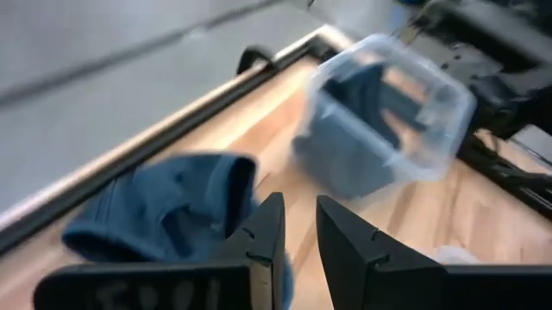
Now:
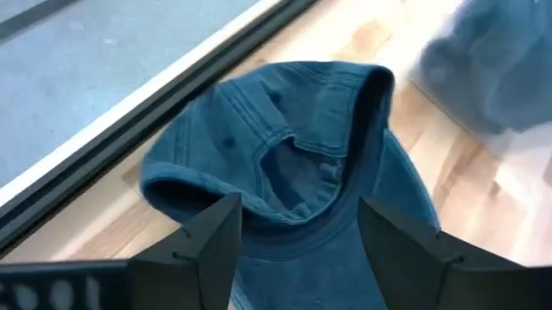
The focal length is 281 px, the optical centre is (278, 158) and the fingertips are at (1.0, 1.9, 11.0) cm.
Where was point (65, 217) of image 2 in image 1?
out of view
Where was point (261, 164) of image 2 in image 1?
[162, 223]
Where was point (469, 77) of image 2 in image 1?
[320, 160]
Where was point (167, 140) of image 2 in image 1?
[92, 207]
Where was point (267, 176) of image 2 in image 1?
[167, 232]
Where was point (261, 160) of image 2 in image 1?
[162, 221]
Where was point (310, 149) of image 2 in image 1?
[202, 213]
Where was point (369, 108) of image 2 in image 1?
[241, 184]
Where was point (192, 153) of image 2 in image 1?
[110, 216]
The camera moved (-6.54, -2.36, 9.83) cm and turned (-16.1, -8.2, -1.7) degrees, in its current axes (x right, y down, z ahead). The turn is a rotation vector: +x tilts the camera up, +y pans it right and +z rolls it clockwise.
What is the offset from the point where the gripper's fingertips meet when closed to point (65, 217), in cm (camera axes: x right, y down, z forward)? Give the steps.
Match in image 1: out of view, so can't triangulate
Estimated depth: about 19.5 cm
Right of the camera: about -15.1 cm
Down from the camera: about 4.2 cm
Offset = (right, down, depth) - fingertips = (-15.1, 4.2, 19.5) - (1.0, 1.9, 11.0) = (-16.1, 2.3, 8.5) cm
If I closed now, would that point be between the fingertips? no
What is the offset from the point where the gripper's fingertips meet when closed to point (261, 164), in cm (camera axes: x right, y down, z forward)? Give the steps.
Match in image 1: (162, 223)
Lens distortion: small
Without the rotation = (162, 223) rotated by (16.1, 8.2, 1.7) degrees = (208, 139)
Parallax in x = 208 - 261 = -53 px
Pixels from centre = 208 - 278 = -70 px
Depth = (focal length * move right - pixels from centre * move ahead) / parallax = (281 * (-6.54) - (-70) * 9.83) / (-53) = (-1837.74 - (-688.1)) / (-53) = -1149.64 / (-53) = 21.7 cm
Right of the camera = (x - centre x) * depth / focal length = (261 - 278) * 21.7 / 281 = -1.3 cm
Down from the camera = (y - centre y) * depth / focal length = (164 - 158) * 21.7 / 281 = 0.5 cm
Offset = (right, down, depth) - fingertips = (-1.3, 0.5, 21.7) - (1.0, 1.9, 11.0) = (-2.3, -1.4, 10.7) cm
If I closed now, would that point be between the fingertips? no
